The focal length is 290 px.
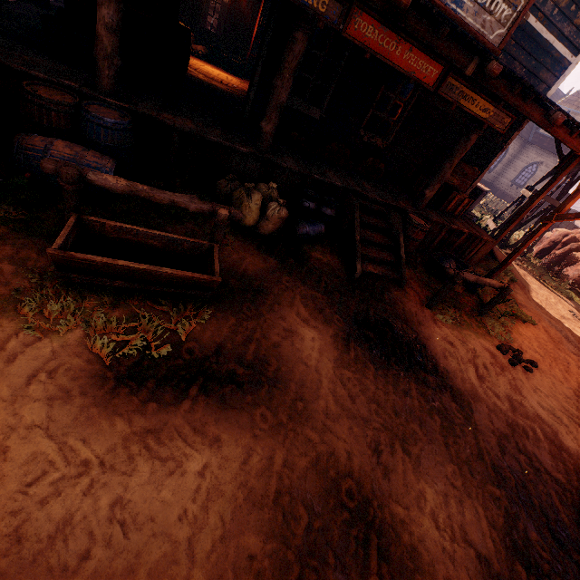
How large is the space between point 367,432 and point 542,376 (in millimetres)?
4746

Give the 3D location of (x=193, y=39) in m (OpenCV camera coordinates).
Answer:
(-3.53, -9.17, 10.61)

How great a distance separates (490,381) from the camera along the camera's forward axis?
4750mm

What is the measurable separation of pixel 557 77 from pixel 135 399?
36.7ft

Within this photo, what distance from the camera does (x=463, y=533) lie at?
273 cm

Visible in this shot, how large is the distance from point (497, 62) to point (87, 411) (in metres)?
7.10

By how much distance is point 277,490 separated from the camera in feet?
7.73

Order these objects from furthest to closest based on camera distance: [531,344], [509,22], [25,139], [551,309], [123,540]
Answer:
[551,309], [531,344], [509,22], [25,139], [123,540]

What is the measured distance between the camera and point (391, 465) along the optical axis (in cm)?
292

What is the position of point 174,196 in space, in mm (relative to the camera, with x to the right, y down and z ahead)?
(-1303, -1058, 3271)

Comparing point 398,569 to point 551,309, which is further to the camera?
point 551,309

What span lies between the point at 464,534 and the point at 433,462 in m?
0.60

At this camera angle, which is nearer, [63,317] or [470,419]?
[63,317]

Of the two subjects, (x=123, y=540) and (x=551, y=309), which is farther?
(x=551, y=309)

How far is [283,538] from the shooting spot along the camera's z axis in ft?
7.04

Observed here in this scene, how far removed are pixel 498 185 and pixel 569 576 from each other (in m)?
32.9

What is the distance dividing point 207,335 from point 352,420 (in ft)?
5.98

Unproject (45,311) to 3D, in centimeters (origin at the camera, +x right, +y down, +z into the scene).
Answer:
(-218, 19, 259)

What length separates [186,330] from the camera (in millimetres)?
3074

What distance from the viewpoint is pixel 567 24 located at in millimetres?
6500

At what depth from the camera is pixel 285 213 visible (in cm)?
524

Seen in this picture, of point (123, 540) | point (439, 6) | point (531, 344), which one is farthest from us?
point (531, 344)

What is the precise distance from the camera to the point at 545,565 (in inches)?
111
